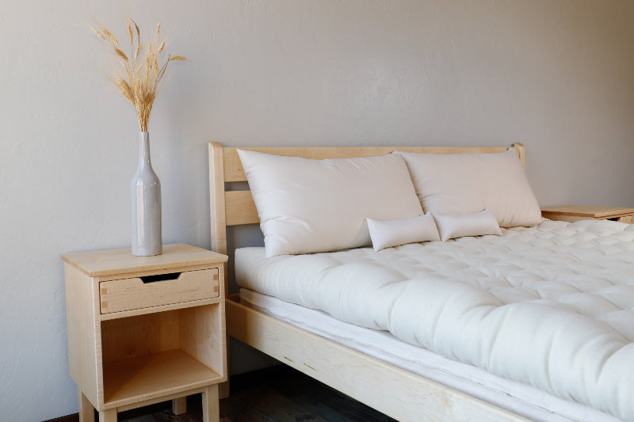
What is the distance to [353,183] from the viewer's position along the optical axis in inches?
87.0

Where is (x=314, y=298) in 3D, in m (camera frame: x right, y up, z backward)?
(-0.01, -0.25, -1.65)

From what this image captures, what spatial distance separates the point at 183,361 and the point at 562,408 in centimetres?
136

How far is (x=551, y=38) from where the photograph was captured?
3629 mm

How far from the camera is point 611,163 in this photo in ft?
13.8

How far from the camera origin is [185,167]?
7.22 ft

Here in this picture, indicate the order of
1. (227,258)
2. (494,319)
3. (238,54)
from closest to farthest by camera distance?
(494,319) → (227,258) → (238,54)

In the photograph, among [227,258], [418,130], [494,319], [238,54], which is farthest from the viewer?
[418,130]

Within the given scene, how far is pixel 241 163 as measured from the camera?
7.41 feet

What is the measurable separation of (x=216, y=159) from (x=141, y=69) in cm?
43

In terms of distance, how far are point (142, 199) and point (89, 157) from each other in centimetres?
32

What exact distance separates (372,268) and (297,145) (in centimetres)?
104

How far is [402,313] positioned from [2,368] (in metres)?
1.37

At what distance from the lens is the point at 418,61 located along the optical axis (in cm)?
291

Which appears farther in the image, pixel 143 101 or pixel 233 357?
pixel 233 357

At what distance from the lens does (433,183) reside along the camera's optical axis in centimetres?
253

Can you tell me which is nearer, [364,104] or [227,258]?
[227,258]

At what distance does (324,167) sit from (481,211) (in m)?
0.80

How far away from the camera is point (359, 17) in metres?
2.65

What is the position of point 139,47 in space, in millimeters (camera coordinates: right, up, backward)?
(-617, 571, -1966)

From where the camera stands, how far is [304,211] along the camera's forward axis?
6.81 feet

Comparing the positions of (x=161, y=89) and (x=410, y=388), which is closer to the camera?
(x=410, y=388)

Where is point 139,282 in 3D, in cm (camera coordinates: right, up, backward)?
(-54, -22, -170)
